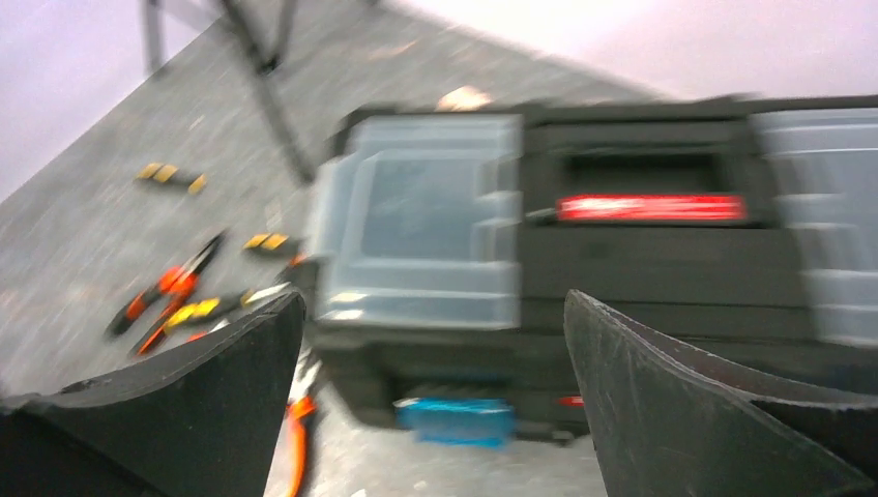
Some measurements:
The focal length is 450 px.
L/R offset from the gripper to the red label at 583,207 (inches; positive means right): 3.3
distance from fingertips to the toolbox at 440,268 (inches): 3.8
estimated depth of the red label at 583,207 (inches): 10.0
